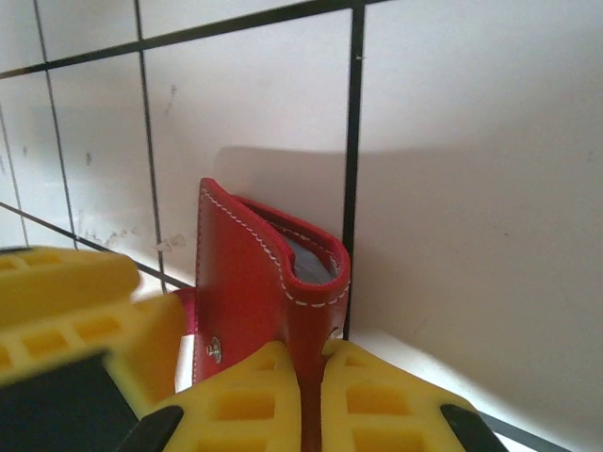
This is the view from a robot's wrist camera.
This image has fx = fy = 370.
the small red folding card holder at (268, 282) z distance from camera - 9.1 cm
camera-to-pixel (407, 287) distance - 9.7 cm
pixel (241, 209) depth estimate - 10.2 cm
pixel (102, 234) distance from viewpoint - 20.8 cm
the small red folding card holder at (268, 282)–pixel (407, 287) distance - 3.6 cm
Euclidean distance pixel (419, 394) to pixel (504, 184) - 4.6 cm
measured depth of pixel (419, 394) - 6.6 cm
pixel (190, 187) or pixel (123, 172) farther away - Pixel (123, 172)
